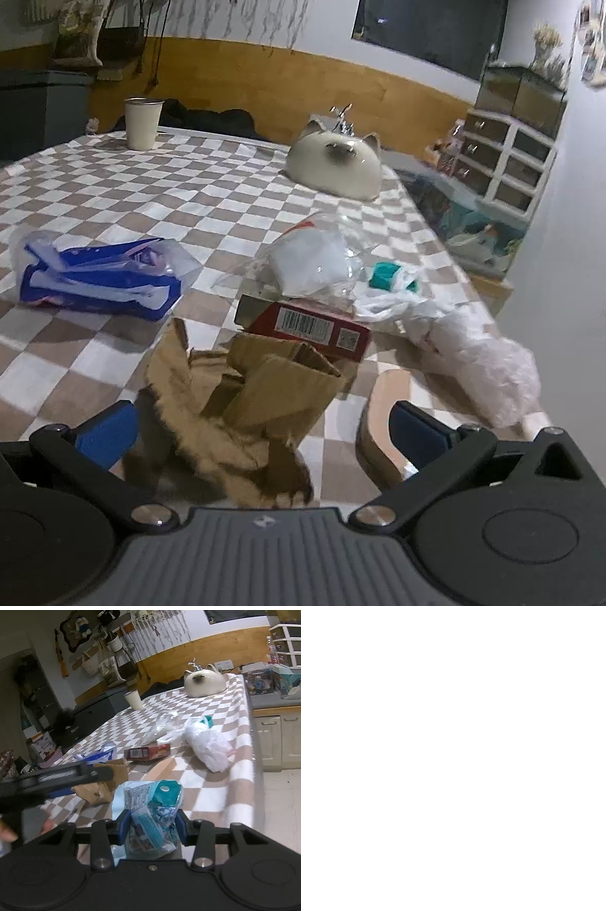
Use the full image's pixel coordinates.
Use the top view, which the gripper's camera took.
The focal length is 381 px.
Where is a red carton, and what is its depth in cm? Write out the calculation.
Position in the image: (305, 327)
Opposite edges: (236, 308), (367, 346)
Apparent size = √((367 − 236)² + (346 − 308)²) = 136 px
Actual size ≈ 8.9 cm
Depth = focal length × actual size ÷ apparent size = 381 × 8.9 ÷ 136 = 24.9 cm
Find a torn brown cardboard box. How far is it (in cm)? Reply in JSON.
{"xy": [258, 397], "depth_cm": 16.1}
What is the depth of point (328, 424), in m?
0.214
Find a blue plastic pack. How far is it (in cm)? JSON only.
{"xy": [96, 280], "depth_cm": 23.1}
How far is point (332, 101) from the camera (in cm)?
141.3
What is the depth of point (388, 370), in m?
0.244
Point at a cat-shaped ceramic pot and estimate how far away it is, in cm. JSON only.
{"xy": [335, 165], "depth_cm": 60.4}
